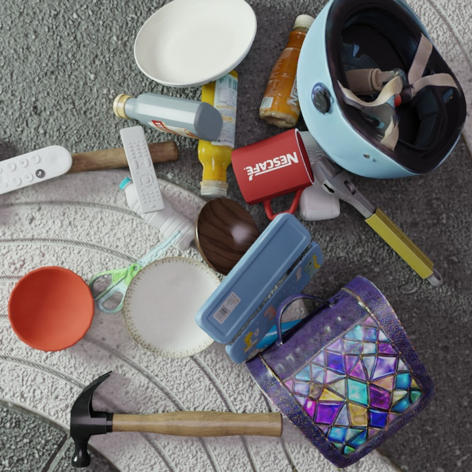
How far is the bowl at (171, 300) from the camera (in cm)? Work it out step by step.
Opposite edges: (171, 256), (171, 357)
True size across the line of sight ≈ 14.6 cm
Size in pixels = 357 − 256 = 101 px
Focal length ≈ 600 px
Depth = focal length × true size ÷ size in pixels = 600 × 14.6 ÷ 101 = 86.7 cm
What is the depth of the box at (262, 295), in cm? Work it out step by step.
Opposite edges: (306, 229), (216, 342)
True size across the line of sight ≈ 20.4 cm
Size in pixels = √((306 − 216)² + (342 − 229)²) = 144 px
Depth = focal length × true size ÷ size in pixels = 600 × 20.4 ÷ 144 = 85.0 cm
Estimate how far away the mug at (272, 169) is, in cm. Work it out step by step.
Opposite edges: (266, 138), (293, 213)
True size across the line of sight ≈ 11.5 cm
Size in pixels = √((293 − 266)² + (213 − 138)²) = 80 px
Depth = focal length × true size ÷ size in pixels = 600 × 11.5 ÷ 80 = 86.2 cm
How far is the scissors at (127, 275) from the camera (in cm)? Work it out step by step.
Opposite edges: (89, 286), (182, 234)
True size across the line of sight ≈ 15.4 cm
Size in pixels = √((182 − 89)² + (286 − 234)²) = 107 px
Depth = focal length × true size ÷ size in pixels = 600 × 15.4 ÷ 107 = 86.4 cm
